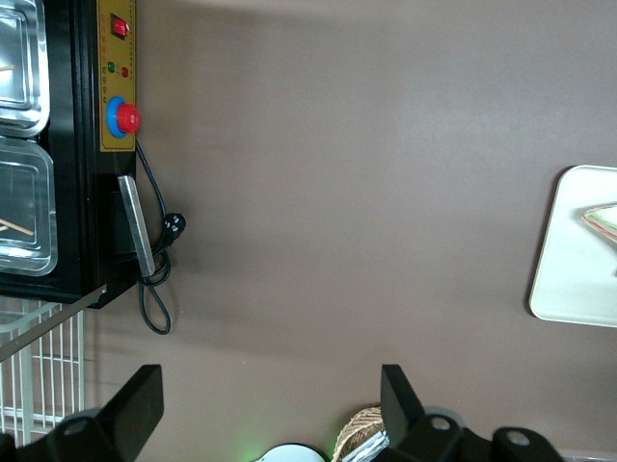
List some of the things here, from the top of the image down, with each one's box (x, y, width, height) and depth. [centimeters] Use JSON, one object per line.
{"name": "black electric oven", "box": [0, 0, 139, 307], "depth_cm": 45.8}
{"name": "clear plastic container", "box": [0, 138, 57, 138], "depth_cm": 49.3}
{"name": "white rectangular tray", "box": [529, 166, 88, 161], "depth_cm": 59.8}
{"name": "white wire basket", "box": [0, 297, 85, 150], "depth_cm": 70.1}
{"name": "wicker basket", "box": [332, 406, 52, 56], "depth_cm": 64.3}

